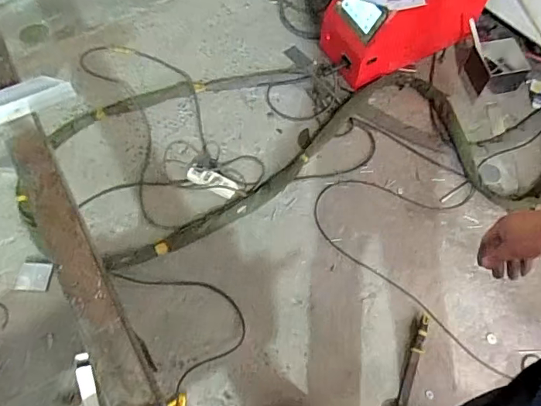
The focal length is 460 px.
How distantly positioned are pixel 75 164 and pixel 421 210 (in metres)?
1.221

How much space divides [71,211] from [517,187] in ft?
4.853

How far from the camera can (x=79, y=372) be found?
2.867 feet

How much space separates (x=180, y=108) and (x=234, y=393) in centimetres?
101.8

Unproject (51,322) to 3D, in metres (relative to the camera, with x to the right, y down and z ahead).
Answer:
(-0.601, 0.329, 1.281)

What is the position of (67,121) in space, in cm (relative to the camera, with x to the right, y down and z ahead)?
(-74.6, -30.1, 171.5)

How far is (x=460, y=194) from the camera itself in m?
1.630

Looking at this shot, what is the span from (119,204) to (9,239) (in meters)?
0.343

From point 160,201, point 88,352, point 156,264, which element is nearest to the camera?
point 88,352

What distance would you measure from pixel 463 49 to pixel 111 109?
1.506 m

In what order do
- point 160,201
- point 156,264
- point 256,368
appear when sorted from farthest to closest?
point 160,201 > point 156,264 > point 256,368

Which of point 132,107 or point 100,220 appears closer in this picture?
point 100,220

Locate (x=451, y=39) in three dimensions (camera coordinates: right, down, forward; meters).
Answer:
(0.793, -0.717, 1.987)

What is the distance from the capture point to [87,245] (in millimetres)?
1000

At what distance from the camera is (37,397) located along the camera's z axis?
0.913 meters

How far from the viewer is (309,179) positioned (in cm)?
161.1

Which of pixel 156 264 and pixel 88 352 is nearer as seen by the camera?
pixel 88 352

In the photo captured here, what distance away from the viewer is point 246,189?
152.7cm

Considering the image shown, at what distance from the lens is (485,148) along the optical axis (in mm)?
1763

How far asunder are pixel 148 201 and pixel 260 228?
392 mm

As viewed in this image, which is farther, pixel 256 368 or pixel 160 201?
pixel 160 201

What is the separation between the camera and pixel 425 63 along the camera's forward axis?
196.5 cm

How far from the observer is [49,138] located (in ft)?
5.327
